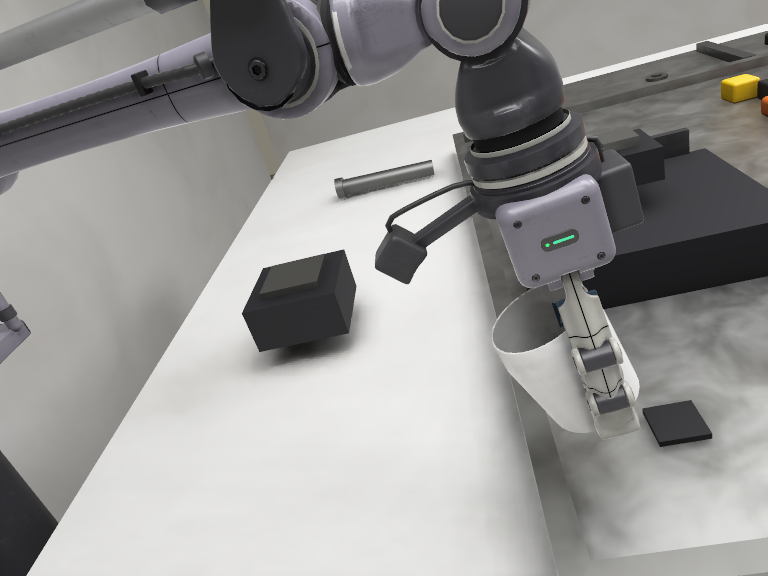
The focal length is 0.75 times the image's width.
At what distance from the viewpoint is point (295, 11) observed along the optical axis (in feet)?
0.914

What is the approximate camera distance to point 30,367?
121.5cm

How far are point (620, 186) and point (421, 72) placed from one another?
10.085ft

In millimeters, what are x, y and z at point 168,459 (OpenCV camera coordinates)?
(-223, 177, 602)

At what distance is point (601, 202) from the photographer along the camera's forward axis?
0.941 ft

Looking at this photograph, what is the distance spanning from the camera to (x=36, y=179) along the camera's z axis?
4.434 ft

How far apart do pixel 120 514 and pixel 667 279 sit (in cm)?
56.9

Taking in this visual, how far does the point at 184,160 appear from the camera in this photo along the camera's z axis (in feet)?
6.933

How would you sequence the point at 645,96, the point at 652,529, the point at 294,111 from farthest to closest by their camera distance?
the point at 645,96 → the point at 652,529 → the point at 294,111

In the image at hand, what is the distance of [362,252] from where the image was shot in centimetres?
91.6

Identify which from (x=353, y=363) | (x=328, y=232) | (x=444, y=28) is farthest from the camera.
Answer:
(x=328, y=232)

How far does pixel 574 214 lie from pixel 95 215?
1.522 m

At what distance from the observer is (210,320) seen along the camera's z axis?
85.4cm

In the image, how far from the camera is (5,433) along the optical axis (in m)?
1.120

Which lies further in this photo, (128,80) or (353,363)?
(353,363)

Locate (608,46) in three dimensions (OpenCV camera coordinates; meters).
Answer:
(1.181, -1.270, 3.066)

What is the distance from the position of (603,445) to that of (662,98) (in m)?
0.884

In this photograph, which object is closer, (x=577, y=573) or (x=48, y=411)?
(x=577, y=573)

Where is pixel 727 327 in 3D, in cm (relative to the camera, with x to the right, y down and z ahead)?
(30.3, 3.5, 51.4)

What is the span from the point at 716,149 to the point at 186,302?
5.151ft

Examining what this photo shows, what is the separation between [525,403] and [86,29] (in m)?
0.389

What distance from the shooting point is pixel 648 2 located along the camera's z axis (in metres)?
2.958

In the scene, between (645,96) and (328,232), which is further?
(645,96)
